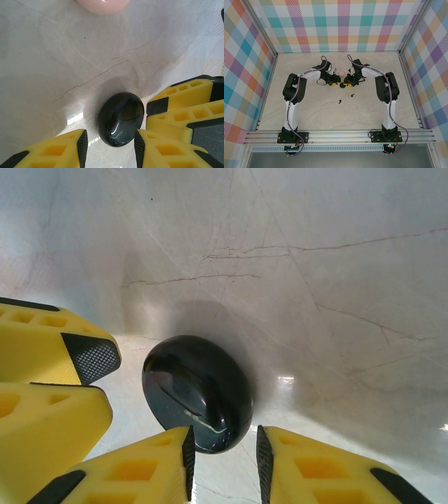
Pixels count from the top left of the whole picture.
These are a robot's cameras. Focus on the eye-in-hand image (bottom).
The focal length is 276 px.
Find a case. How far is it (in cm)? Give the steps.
Pixel: (196, 388)
Endpoints: (153, 348), (242, 437)
Span in the image = sqrt((242 - 153)^2 + (437 - 348)^2) = 126 px
Real span: about 4.6 cm
Depth = focal length * real span / span in the image = 276 * 4.6 / 126 = 10.1 cm
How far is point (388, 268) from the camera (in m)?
0.065
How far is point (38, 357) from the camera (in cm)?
11.2
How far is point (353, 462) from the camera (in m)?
0.064
